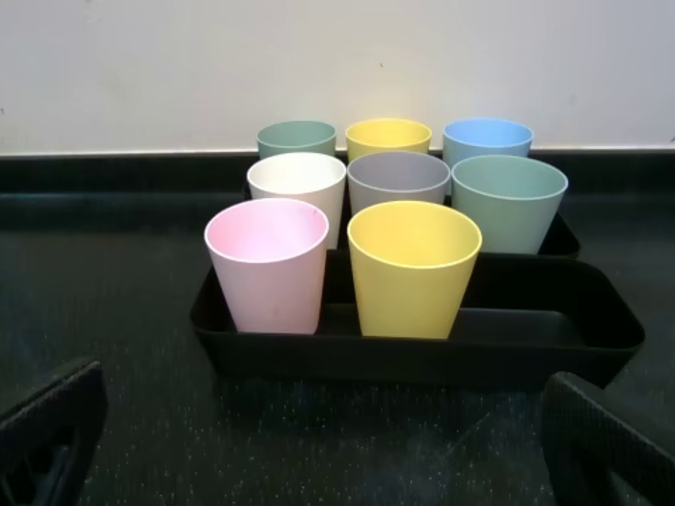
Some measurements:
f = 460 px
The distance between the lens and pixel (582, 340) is 12.3 inches.
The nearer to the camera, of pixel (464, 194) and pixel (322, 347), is pixel (322, 347).
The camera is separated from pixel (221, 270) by 10.1 inches.
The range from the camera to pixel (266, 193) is 12.5 inches.
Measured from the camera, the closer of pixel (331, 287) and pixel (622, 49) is pixel (331, 287).
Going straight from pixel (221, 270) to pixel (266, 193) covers 3.2 inches.
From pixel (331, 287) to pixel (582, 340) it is 6.7 inches.
